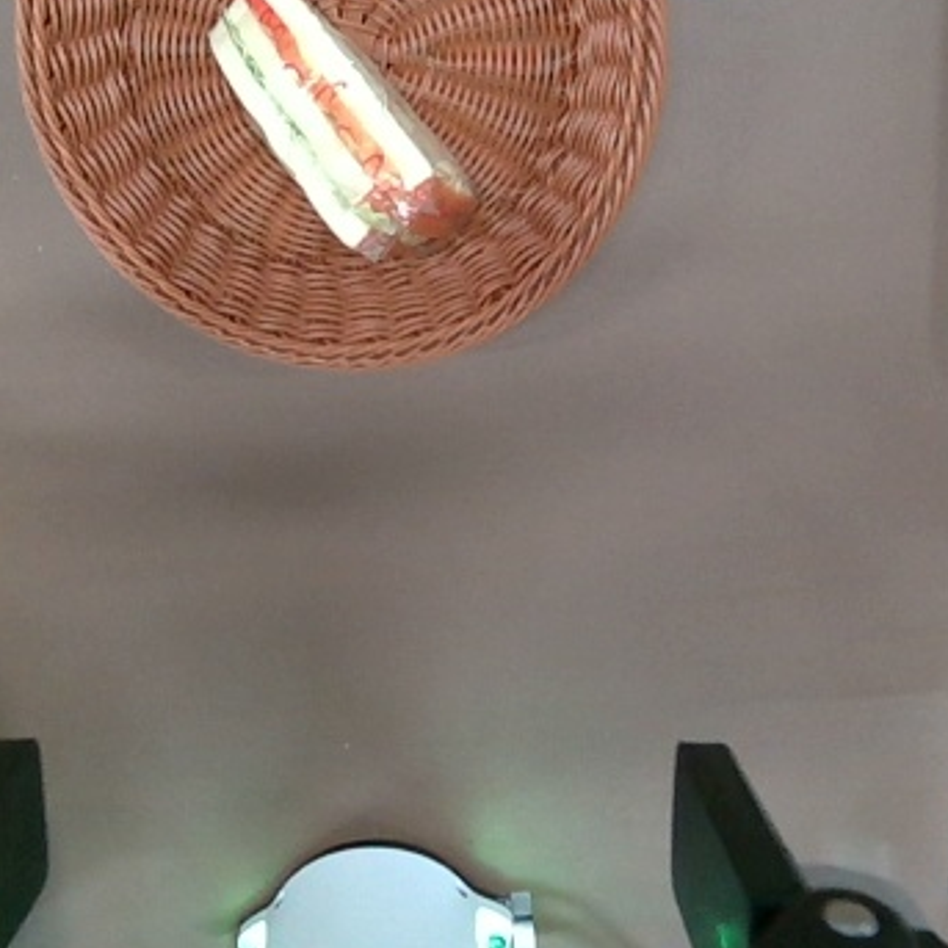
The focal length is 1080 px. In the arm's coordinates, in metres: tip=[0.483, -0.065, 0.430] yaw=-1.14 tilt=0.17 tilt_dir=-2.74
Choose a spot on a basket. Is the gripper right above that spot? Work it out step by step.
Basket: at (106, 153)
Spot straight below the gripper: (422, 248)
Offset right in the picture ≈ -0.152 m
Offset up in the picture ≈ 0.051 m
Picture right, in the arm's axes = (cos(yaw), sin(yaw)) = (cos(-1.14), sin(-1.14)) = (0.418, -0.909)
Picture up, in the arm's axes = (-sin(yaw), cos(yaw)) = (0.909, 0.418)
Move = offset right * picture right + offset up * picture up = -0.152 * (0.418, -0.909) + 0.051 * (0.909, 0.418) = (-0.017, 0.159) m
Target = tip + move = (0.483, -0.065) + (-0.017, 0.159) = (0.466, 0.094) m
Distance to move = sqrt((-0.017)^2 + 0.159^2) = 0.160 m
Lined up (within 0.02 m)? 0.160 >= 0.02, so no
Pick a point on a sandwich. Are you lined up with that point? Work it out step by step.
Sandwich: at (335, 117)
Spot straight below the gripper: (422, 248)
Offset right in the picture ≈ -0.034 m
Offset up in the picture ≈ 0.072 m
Picture right, in the arm's axes = (cos(yaw), sin(yaw)) = (cos(-1.14), sin(-1.14)) = (0.418, -0.909)
Picture up, in the arm's axes = (-sin(yaw), cos(yaw)) = (0.909, 0.418)
Move = offset right * picture right + offset up * picture up = -0.034 * (0.418, -0.909) + 0.072 * (0.909, 0.418) = (0.051, 0.061) m
Target = tip + move = (0.483, -0.065) + (0.051, 0.061) = (0.534, -0.004) m
Distance to move = sqrt(0.051^2 + 0.061^2) = 0.080 m
Lined up (within 0.02 m)? 0.080 >= 0.02, so no
